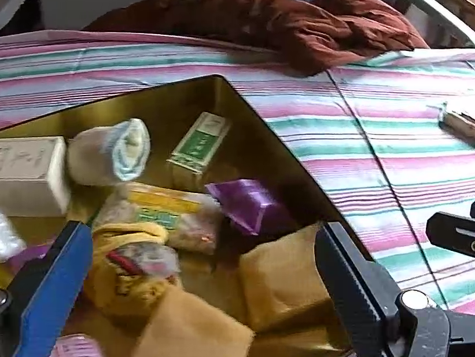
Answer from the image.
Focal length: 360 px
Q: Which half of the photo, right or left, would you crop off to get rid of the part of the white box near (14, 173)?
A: left
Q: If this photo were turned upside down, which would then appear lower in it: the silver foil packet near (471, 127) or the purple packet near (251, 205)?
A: the silver foil packet
